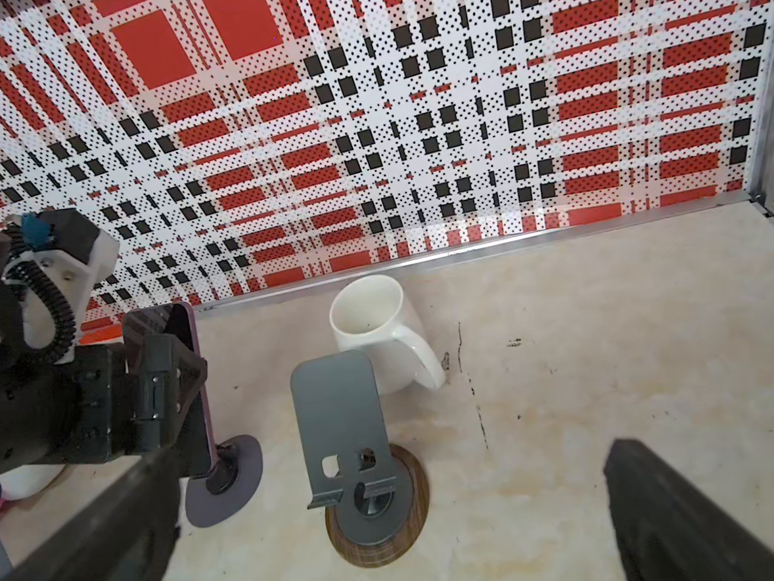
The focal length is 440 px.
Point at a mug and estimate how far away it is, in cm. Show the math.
Pixel: (405, 357)
Edge pixels: (354, 281), (404, 386)
Size in the image = sqrt((404 - 354)^2 + (386 - 281)^2) = 116 px
Physical size: about 11.6 cm
Depth = focal length * physical size / size in the image = 440 * 11.6 / 116 = 44.0 cm
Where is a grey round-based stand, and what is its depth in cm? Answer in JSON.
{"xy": [208, 507], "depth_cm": 43.0}
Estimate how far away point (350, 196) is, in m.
0.63
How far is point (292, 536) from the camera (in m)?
0.39
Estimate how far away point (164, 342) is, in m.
0.29
